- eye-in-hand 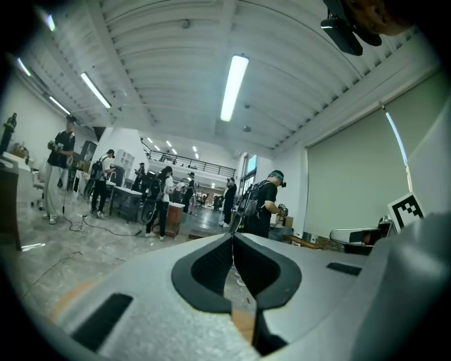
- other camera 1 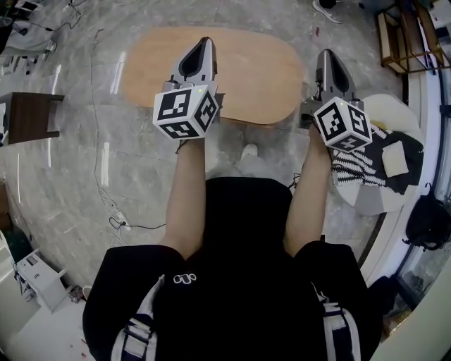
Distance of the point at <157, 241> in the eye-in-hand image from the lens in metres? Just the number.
1.66
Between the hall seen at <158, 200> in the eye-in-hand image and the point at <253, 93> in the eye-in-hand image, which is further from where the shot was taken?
hall seen at <158, 200> in the eye-in-hand image
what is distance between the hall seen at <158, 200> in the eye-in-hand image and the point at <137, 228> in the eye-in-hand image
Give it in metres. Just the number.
1.00
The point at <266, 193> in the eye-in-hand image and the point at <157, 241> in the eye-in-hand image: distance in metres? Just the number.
2.13
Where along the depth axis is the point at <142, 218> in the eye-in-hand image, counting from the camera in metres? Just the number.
1.60
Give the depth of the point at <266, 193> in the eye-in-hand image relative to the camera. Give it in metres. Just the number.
1.28
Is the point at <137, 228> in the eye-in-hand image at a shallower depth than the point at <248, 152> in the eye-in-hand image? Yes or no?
yes
